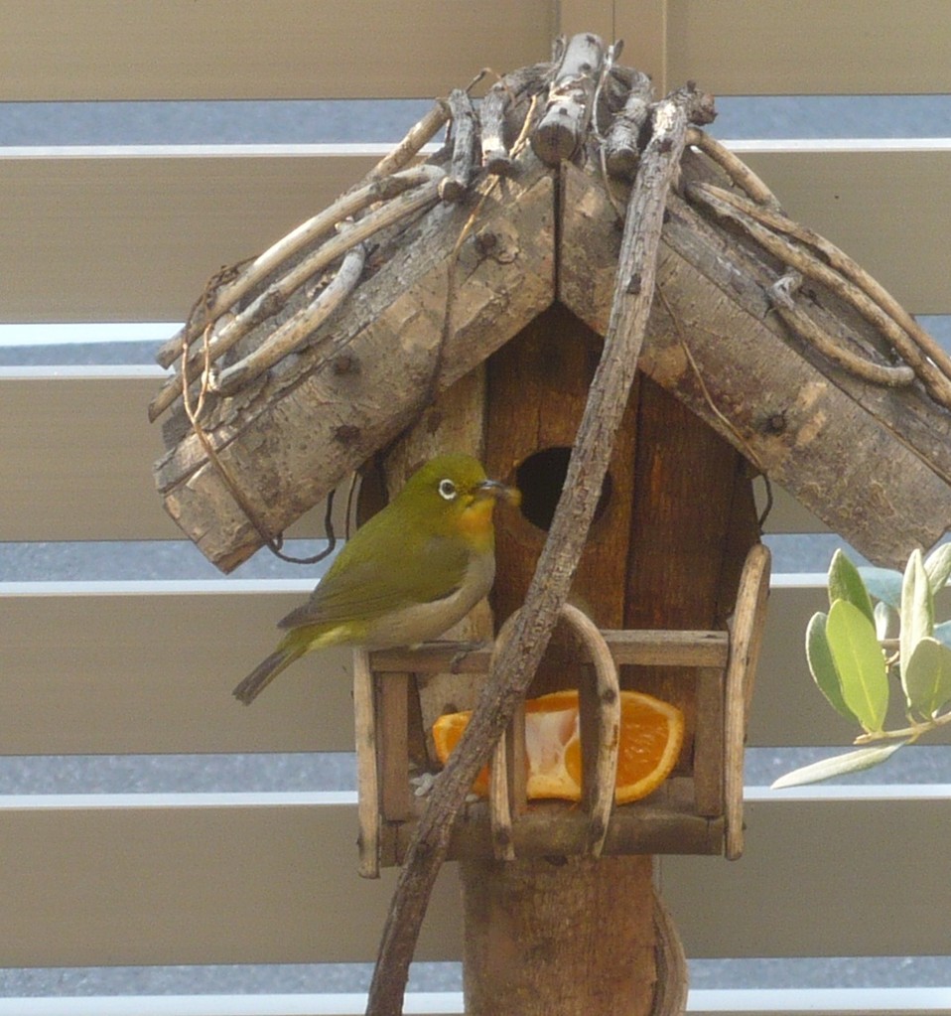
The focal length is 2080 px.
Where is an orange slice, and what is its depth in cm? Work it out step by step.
Location: (565, 746)
Opposite edges: (437, 746), (681, 744)
Apparent span = sqrt((681 - 437)**2 + (746 - 744)**2) = 244 px
Real span ~ 8.4 cm
Depth = focal length * real span / apparent span = 2080 * 8.4 / 244 = 71.6 cm
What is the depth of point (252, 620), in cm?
94.6
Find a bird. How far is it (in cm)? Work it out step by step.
Location: (399, 570)
Opposite edges: (245, 704), (501, 483)
Apparent span = sqrt((501 - 245)**2 + (704 - 483)**2) = 338 px
Real span ~ 11.9 cm
Depth = focal length * real span / apparent span = 2080 * 11.9 / 338 = 73.2 cm
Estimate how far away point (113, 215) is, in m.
0.929
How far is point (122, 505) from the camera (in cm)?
94.6
